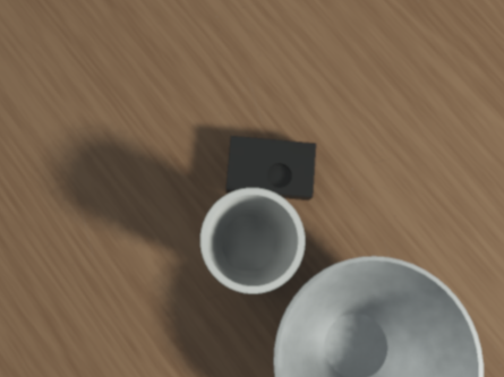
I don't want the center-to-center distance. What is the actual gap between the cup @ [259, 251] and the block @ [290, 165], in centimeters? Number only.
1.0
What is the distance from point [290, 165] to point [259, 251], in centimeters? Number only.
7.3
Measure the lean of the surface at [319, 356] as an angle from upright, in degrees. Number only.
39
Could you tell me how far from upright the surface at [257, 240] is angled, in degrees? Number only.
90
